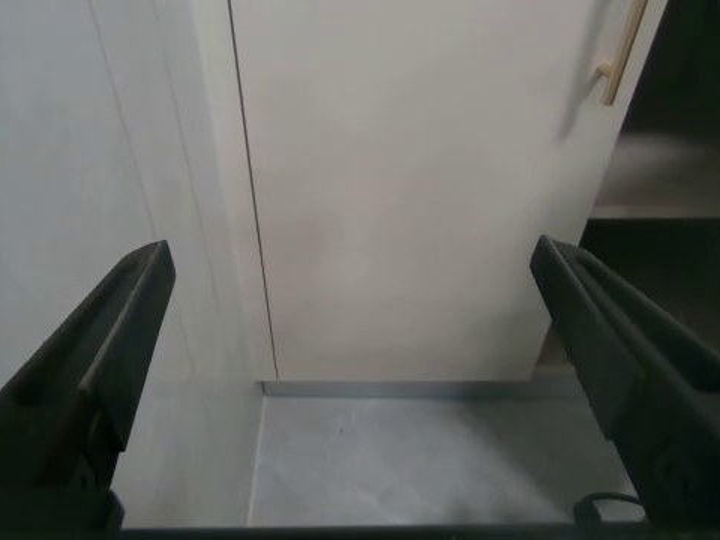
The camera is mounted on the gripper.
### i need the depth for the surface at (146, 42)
28.8 cm

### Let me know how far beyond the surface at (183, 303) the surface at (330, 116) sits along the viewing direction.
11.1 cm

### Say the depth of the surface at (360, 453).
73.7 cm

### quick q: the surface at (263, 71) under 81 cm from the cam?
yes

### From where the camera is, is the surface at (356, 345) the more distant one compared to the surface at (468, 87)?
yes

